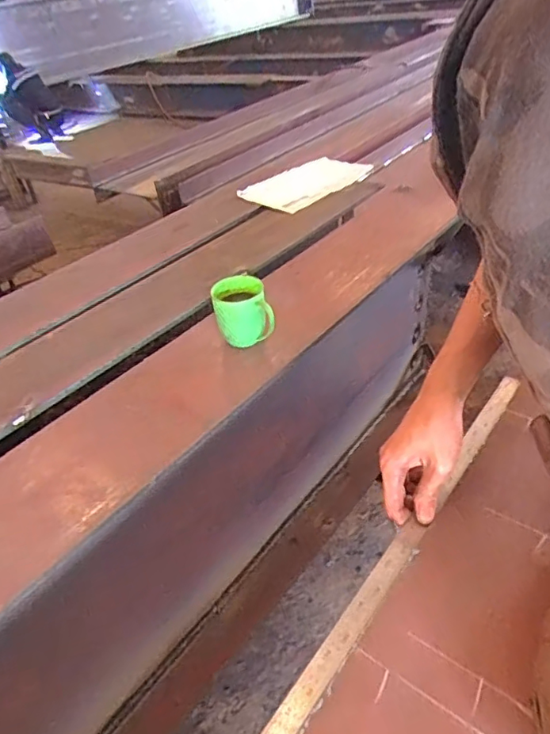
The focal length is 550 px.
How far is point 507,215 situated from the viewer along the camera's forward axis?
0.17 metres

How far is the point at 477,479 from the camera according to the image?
54.7 cm

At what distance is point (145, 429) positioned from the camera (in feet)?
2.15

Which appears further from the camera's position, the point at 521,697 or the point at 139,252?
the point at 139,252

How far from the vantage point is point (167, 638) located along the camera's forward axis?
95.0 cm

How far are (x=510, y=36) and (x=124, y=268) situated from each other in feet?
3.36

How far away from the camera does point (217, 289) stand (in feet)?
2.58

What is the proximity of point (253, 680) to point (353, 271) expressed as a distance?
1009 mm

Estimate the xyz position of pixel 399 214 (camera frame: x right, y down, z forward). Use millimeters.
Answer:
(256, -314, 1126)

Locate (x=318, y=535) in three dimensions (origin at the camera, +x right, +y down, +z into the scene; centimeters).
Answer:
(8.9, 34.6, 112.3)

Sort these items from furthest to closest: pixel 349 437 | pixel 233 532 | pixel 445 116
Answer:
pixel 349 437, pixel 233 532, pixel 445 116

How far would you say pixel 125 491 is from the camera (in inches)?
23.78

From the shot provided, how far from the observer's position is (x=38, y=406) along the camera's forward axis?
70.7 centimetres

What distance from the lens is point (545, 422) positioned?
363 mm

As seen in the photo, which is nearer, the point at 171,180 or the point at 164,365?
the point at 164,365

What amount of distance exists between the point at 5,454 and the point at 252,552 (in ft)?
1.92

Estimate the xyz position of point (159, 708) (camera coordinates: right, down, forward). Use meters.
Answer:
(-0.191, 0.565, 0.904)

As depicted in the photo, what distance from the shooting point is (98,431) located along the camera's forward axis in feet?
2.15

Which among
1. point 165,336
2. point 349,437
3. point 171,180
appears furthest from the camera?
point 171,180

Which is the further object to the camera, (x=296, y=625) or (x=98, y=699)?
(x=296, y=625)

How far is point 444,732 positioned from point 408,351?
1.08m

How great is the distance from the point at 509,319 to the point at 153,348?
647 millimetres

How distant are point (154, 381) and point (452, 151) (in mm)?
547
